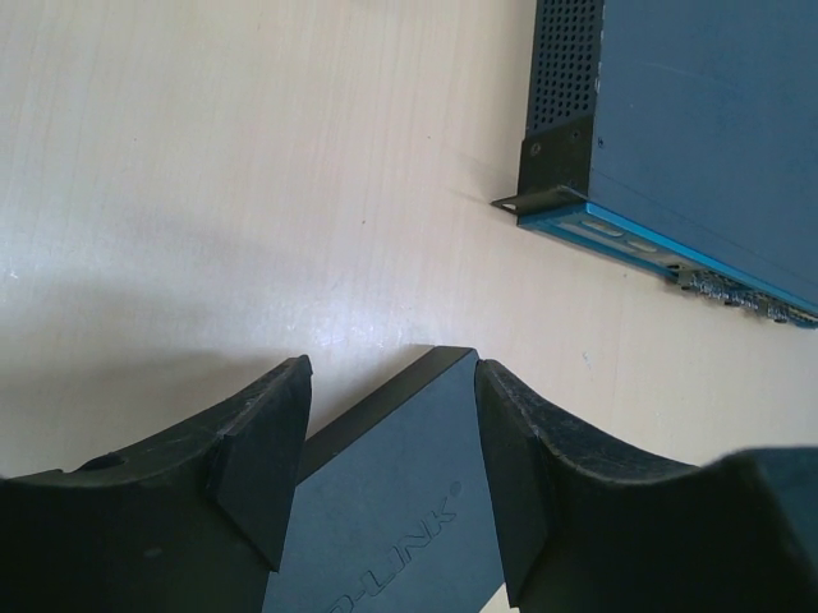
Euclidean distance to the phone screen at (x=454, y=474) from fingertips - not in frame
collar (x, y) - collar not visible
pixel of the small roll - not visible
